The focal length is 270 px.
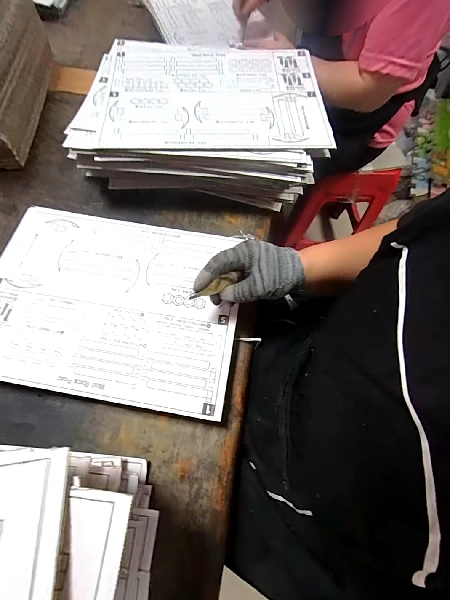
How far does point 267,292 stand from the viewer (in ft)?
1.039

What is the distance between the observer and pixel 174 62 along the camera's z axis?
512mm

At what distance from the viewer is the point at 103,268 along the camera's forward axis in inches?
16.03

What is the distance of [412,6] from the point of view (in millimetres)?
481

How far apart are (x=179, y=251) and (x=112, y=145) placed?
19.2 cm

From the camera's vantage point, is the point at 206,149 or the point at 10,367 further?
the point at 206,149

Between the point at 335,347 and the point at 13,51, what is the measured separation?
0.800m

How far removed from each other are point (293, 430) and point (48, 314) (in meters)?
0.373

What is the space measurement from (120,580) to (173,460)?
0.136m

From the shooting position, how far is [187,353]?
36.0cm

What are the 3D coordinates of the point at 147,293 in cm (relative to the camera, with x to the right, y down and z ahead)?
(-11.8, -0.8, 39.5)

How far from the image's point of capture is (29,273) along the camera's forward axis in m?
0.397

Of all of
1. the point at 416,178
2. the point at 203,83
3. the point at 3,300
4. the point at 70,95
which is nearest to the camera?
the point at 3,300

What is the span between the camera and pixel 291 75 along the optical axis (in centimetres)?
51.1

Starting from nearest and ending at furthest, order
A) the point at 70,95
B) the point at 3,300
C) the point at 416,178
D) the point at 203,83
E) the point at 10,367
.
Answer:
the point at 10,367 < the point at 3,300 < the point at 203,83 < the point at 70,95 < the point at 416,178

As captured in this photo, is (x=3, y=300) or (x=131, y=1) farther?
(x=131, y=1)

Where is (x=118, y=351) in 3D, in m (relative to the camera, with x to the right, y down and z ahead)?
(-0.147, 0.072, 0.355)

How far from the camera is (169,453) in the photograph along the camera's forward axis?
0.343 metres

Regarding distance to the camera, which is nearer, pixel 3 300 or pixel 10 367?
pixel 10 367

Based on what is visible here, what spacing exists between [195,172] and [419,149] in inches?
59.77

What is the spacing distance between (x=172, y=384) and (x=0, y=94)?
0.594 m

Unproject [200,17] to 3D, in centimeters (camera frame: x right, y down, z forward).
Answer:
(-7.2, -77.8, 74.4)

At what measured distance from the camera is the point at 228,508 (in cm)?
32.3
